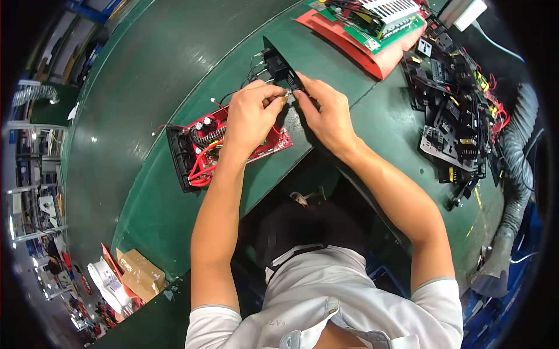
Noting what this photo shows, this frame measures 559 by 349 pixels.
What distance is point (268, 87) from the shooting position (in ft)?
0.795

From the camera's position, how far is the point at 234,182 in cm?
25.8

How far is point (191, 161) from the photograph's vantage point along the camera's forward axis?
12.47 inches

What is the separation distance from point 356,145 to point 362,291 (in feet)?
0.773

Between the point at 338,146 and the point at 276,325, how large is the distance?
273 millimetres

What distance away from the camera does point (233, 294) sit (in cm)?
26.5

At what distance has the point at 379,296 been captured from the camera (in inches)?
7.81

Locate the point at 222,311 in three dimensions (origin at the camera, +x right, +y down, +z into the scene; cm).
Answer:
(-8.0, 20.1, 20.3)

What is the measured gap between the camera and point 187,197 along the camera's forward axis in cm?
35.7

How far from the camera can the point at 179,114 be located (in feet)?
1.133

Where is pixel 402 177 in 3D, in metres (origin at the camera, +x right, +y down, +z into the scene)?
(0.207, -0.001, 0.237)

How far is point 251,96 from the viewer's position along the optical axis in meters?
0.224

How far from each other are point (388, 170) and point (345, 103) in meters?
0.122

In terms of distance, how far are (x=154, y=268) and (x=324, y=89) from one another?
1.961 feet

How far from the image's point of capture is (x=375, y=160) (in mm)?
242

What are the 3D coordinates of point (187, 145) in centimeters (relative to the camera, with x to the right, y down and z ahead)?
(-17.6, -6.5, 32.2)
